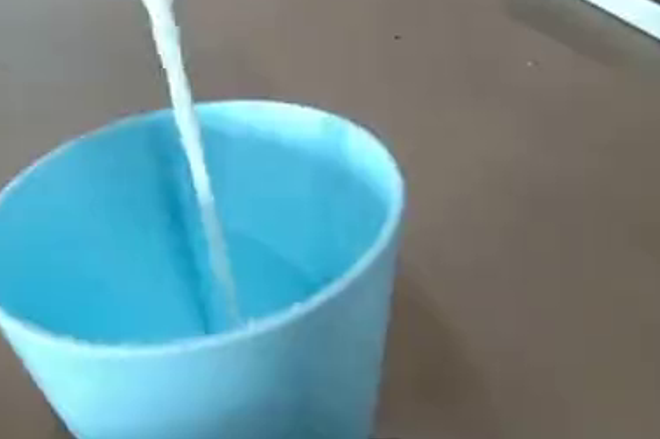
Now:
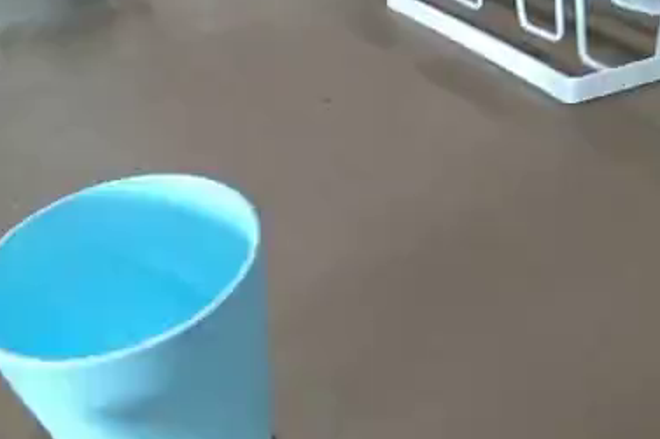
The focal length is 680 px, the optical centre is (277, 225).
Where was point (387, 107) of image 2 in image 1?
[471, 48]
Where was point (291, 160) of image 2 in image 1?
[360, 104]
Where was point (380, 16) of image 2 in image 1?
out of view
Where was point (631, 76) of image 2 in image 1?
out of view
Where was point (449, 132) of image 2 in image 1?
[549, 81]
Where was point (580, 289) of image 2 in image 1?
out of view
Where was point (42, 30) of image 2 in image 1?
out of view
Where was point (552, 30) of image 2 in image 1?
out of view
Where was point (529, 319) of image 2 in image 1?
out of view
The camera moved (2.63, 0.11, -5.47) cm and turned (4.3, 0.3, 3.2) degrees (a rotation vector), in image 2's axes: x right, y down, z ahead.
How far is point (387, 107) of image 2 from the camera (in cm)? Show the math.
Same point in image 1: (471, 48)
Lens distortion: small
Without the rotation = (471, 48) rotated by (-4.3, -0.3, -3.2) degrees = (455, 92)
Parallax in x = 455 − 387 = 68 px
Pixels from centre = 455 − 277 = 178 px
Depth = (focal length × move right − pixels from centre × move ahead) / parallax = (680 × 2.63 − 178 × (-5.47)) / 68 = (1788.4 − (-973.66)) / 68 = 2762.06 / 68 = 40.6 cm
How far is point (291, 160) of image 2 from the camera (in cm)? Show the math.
Same point in image 1: (360, 104)
Lens distortion: small
Without the rotation = (360, 104) rotated by (-4.3, -0.3, -3.2) degrees = (350, 152)
Parallax in x = 350 − 291 = 59 px
Pixels from centre = 350 − 277 = 73 px
Depth = (focal length × move right − pixels from centre × move ahead) / parallax = (680 × 2.63 − 73 × (-5.47)) / 59 = (1788.4 − (-399.31)) / 59 = 2187.71 / 59 = 37.1 cm
